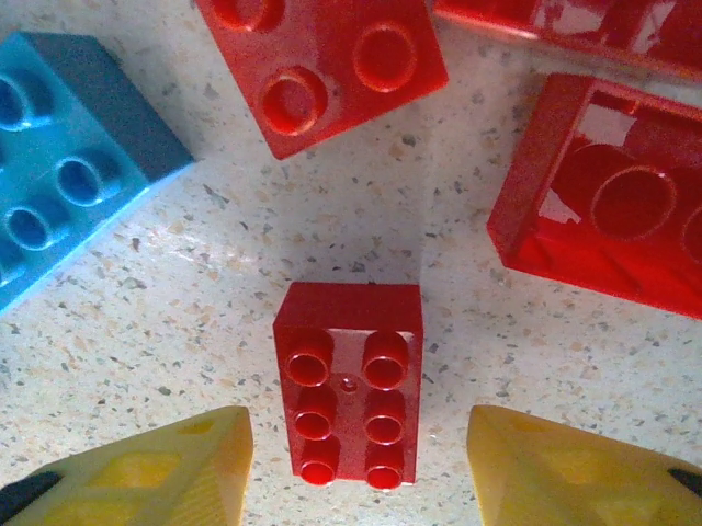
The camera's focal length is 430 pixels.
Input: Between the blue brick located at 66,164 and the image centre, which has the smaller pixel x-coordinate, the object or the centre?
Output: the object
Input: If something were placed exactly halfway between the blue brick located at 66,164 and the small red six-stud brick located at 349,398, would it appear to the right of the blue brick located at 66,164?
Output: yes
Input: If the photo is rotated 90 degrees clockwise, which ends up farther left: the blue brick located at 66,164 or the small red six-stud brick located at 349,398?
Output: the small red six-stud brick
